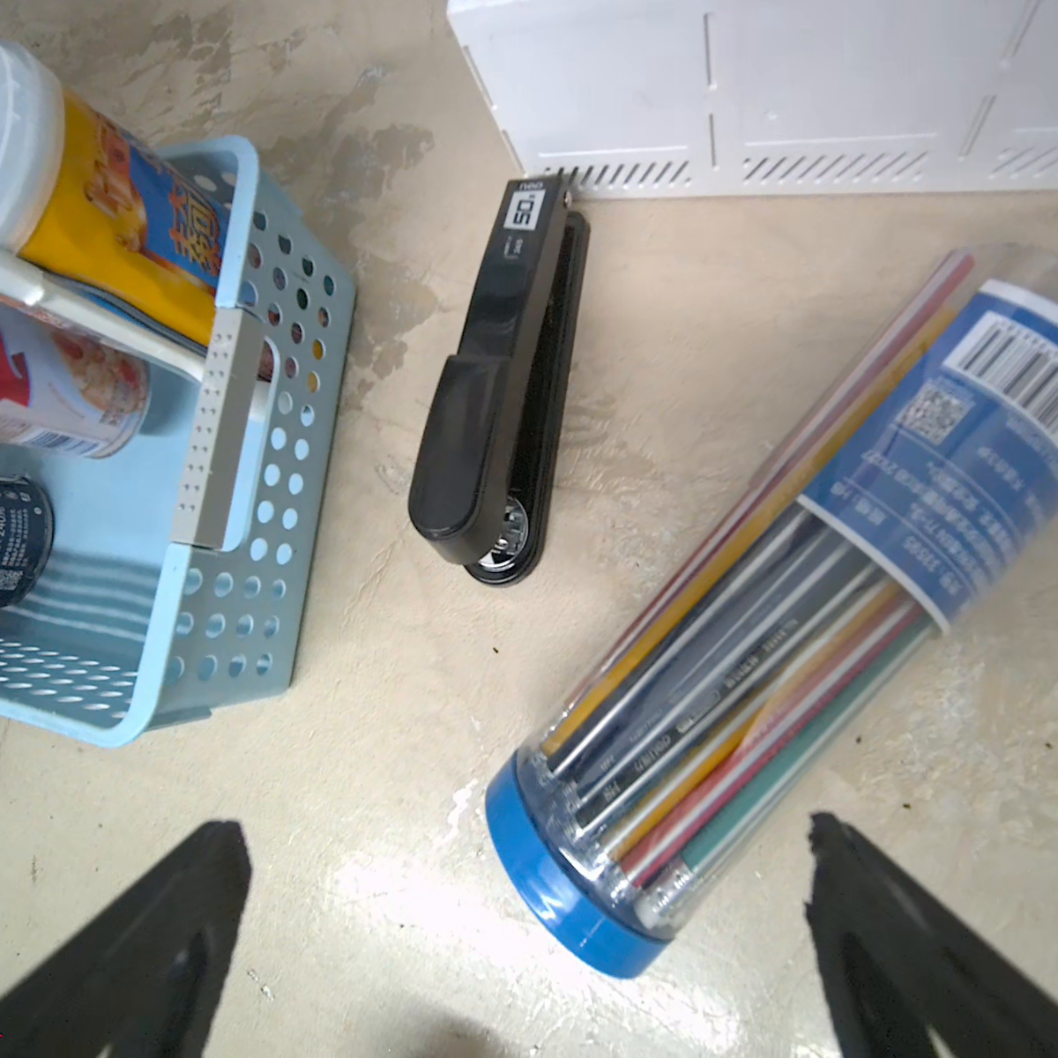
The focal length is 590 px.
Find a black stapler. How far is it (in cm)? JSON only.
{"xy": [483, 475], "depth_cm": 19.6}
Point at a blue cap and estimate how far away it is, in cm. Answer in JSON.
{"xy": [613, 949], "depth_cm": 15.8}
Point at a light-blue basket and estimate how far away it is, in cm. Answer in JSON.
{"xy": [154, 629], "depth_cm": 19.9}
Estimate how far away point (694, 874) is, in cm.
16.2
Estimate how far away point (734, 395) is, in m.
0.231
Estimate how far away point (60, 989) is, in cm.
6.3
